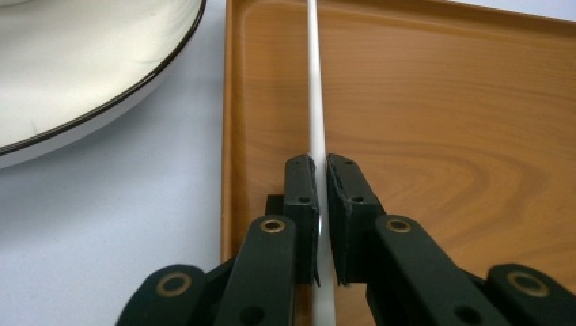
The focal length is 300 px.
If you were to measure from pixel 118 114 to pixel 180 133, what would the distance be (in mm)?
31

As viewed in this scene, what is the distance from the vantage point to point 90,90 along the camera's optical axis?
4.42 inches

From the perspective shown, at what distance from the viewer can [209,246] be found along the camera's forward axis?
101 millimetres

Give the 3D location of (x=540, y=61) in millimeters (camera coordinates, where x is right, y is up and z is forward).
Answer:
(175, 70, 203)

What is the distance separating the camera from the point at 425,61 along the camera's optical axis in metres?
0.17

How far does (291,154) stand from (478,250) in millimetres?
85

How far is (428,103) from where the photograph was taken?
156 mm

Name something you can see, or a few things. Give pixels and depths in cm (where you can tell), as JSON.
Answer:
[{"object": "thin white chopstick", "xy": [314, 82]}, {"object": "brown wooden tray", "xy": [440, 136], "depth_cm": 14.5}]

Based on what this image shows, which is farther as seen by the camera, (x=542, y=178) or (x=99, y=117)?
(x=542, y=178)

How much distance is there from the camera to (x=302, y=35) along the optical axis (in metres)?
0.16

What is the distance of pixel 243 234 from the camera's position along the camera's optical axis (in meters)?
0.10

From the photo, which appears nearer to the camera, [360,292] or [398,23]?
[360,292]

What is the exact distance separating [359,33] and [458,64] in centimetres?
6.5

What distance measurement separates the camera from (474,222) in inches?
4.89

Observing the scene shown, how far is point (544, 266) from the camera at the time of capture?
0.396 feet

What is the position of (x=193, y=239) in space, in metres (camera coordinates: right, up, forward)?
(-0.032, -0.026, 0.101)

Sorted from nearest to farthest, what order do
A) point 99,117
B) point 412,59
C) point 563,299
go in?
point 563,299 → point 99,117 → point 412,59

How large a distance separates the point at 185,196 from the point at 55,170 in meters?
0.04
